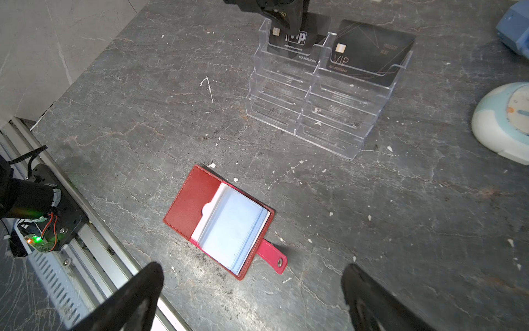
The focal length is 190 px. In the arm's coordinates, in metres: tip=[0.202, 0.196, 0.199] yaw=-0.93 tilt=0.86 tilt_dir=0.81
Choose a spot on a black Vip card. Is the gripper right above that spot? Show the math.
Black Vip card: pixel (370, 47)
Going straight down, the gripper lands at: (275, 253)
Error right in the image ≈ 0.135 m
Error up in the image ≈ 0.225 m
Image right, in the arm's axes = (cos(yaw), sin(yaw)) = (cos(-0.93), sin(-0.93)) = (0.598, -0.802)
Image up, in the arm's axes = (-sin(yaw), cos(yaw)) = (0.802, 0.598)
Move = error right × image right + error up × image up = 0.135 × (0.598, -0.802) + 0.225 × (0.802, 0.598) = (0.261, 0.026) m
Goal = tip + move = (0.202, 0.196) + (0.261, 0.026) = (0.463, 0.222) m
Distance to move = √(0.261² + 0.026²) = 0.262 m
Lined up (within 0.02 m)? 0.262 ≥ 0.02, so no
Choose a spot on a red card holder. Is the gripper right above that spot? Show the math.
Red card holder: pixel (201, 185)
Going straight down, the gripper lands at: (275, 253)
Error right in the image ≈ -0.120 m
Error up in the image ≈ 0.097 m
Image right, in the arm's axes = (cos(yaw), sin(yaw)) = (cos(-0.93), sin(-0.93)) = (0.598, -0.802)
Image up, in the arm's axes = (-sin(yaw), cos(yaw)) = (0.802, 0.598)
Move = error right × image right + error up × image up = -0.120 × (0.598, -0.802) + 0.097 × (0.802, 0.598) = (0.006, 0.154) m
Goal = tip + move = (0.202, 0.196) + (0.006, 0.154) = (0.208, 0.350) m
Distance to move = √(0.006² + 0.154²) = 0.154 m
Lined up (within 0.02 m)? 0.154 ≥ 0.02, so no
